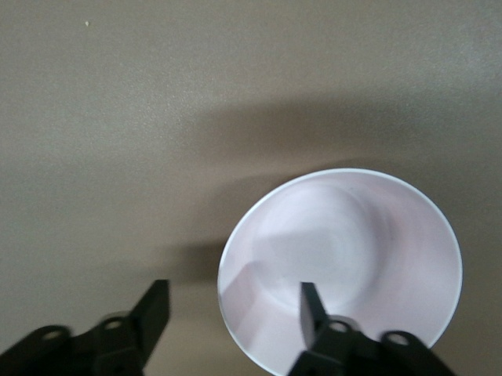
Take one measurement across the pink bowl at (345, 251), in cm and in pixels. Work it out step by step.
Actual size ~ 11.7 cm
Edge pixels: (217, 289), (457, 242)
Size in the image = sqrt((457 - 217)**2 + (289 - 242)**2) = 245 px
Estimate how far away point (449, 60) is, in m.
0.167
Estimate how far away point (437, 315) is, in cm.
15.0
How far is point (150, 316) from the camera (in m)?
0.129
